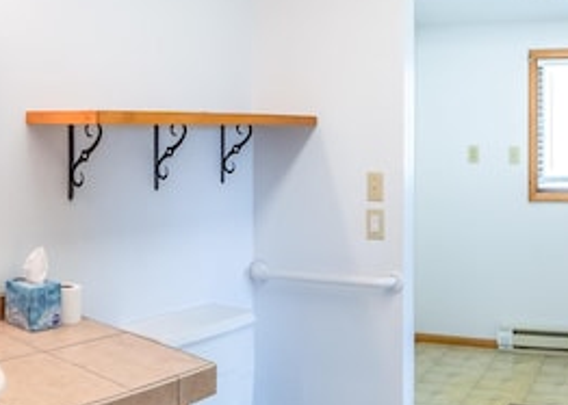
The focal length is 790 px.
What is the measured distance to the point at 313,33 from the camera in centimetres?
299

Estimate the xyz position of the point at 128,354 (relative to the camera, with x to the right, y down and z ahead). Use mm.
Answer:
(-380, 370, 1934)

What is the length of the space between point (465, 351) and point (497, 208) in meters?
0.91

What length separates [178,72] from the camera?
2.74 m

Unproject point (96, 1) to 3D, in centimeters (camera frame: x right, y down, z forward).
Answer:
(-58, -63, 243)

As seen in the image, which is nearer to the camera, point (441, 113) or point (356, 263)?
point (356, 263)

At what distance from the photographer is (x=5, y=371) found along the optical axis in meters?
1.75

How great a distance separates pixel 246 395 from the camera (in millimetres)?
2670

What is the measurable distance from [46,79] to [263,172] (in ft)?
3.40

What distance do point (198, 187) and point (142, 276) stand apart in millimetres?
408

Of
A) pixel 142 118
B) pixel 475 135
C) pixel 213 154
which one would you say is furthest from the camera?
pixel 475 135

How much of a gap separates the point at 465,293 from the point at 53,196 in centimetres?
339

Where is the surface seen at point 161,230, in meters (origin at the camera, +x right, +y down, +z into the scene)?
(-0.42, 0.09, 2.68)

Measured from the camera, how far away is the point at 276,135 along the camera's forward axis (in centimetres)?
306

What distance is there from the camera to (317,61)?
2.98 m

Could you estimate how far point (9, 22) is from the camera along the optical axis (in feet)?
7.16

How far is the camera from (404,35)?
2897 mm

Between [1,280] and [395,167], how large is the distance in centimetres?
143

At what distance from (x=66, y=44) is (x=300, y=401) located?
1601 millimetres

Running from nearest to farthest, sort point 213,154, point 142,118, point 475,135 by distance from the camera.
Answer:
point 142,118, point 213,154, point 475,135

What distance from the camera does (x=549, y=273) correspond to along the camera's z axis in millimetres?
4919

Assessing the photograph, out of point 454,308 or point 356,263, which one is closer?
point 356,263
